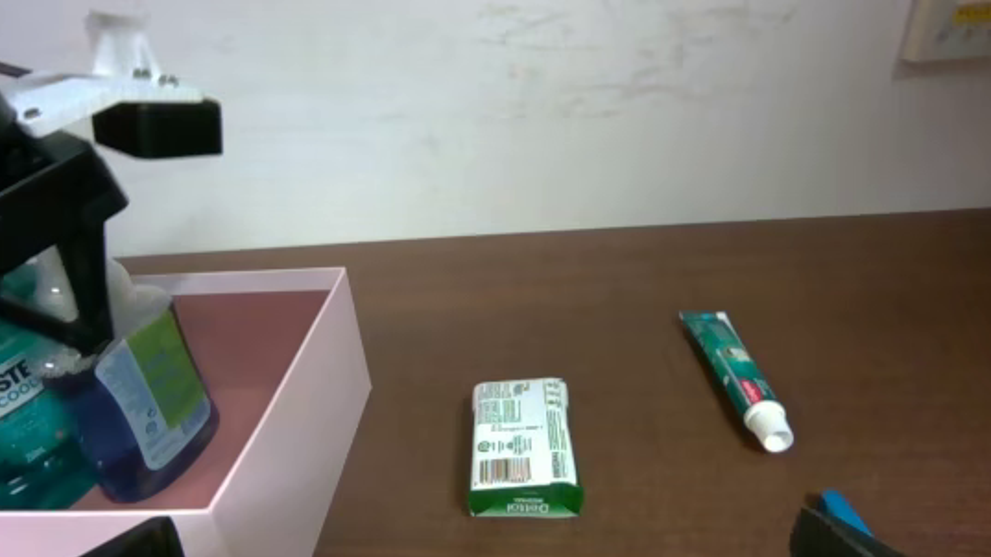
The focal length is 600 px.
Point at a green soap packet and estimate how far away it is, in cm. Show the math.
Pixel: (523, 485)
Edge pixels: (473, 448), (571, 448)
Apparent size = 571 - 473 = 98 px
Physical size ≈ 5.1 cm
Distance = focal length * physical size / apparent size = 600 * 5.1 / 98 = 31.2 cm
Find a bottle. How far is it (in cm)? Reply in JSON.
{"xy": [130, 388], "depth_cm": 31.3}
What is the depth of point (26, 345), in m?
0.304
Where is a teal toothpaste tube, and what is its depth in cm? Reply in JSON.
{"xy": [707, 323], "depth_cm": 42.0}
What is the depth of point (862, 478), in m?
0.310
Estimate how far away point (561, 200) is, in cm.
60.0
